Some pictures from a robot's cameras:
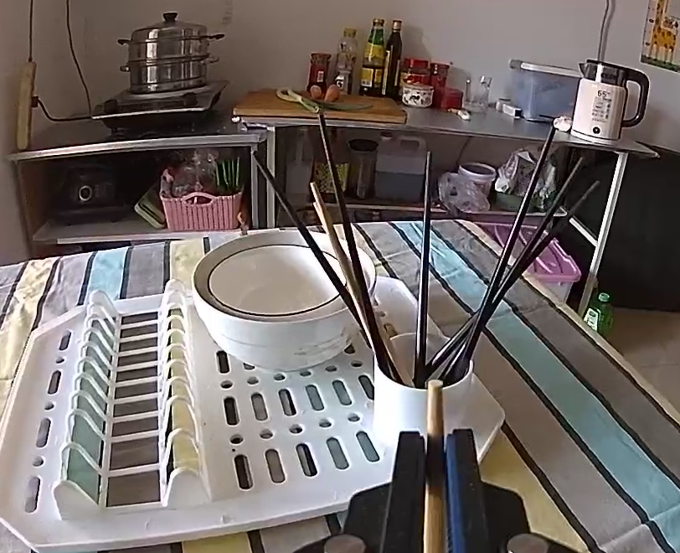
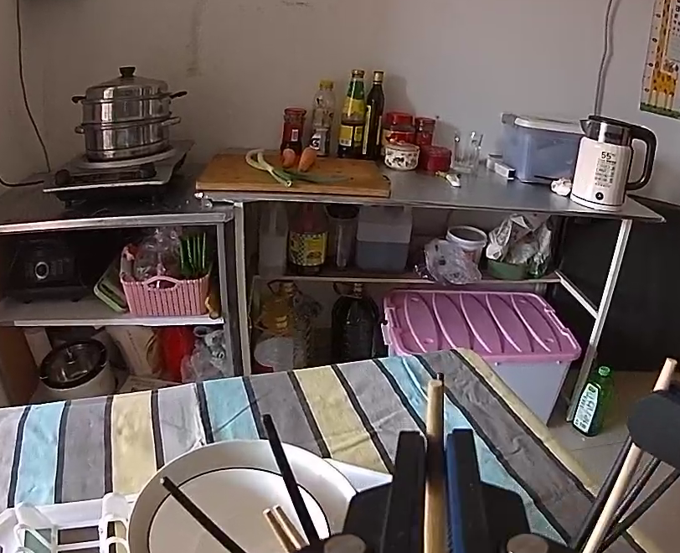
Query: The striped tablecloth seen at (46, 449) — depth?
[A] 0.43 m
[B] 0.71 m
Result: [A] 0.43 m
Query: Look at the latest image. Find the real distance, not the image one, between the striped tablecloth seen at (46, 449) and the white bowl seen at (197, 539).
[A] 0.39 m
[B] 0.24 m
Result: [B] 0.24 m
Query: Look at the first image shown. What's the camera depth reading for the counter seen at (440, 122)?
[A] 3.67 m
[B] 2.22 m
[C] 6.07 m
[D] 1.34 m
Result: [D] 1.34 m
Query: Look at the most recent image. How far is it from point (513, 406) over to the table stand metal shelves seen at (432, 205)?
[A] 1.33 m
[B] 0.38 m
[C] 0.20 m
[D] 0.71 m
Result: [D] 0.71 m
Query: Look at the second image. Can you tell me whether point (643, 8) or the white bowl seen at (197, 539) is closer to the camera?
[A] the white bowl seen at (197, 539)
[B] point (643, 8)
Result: [A] the white bowl seen at (197, 539)
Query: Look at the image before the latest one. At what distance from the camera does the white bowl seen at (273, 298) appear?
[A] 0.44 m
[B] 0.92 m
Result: [A] 0.44 m
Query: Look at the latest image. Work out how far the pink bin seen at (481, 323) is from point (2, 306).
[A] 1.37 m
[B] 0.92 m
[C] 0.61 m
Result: [A] 1.37 m
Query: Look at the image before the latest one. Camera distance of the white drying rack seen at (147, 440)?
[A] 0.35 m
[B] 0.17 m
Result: [A] 0.35 m
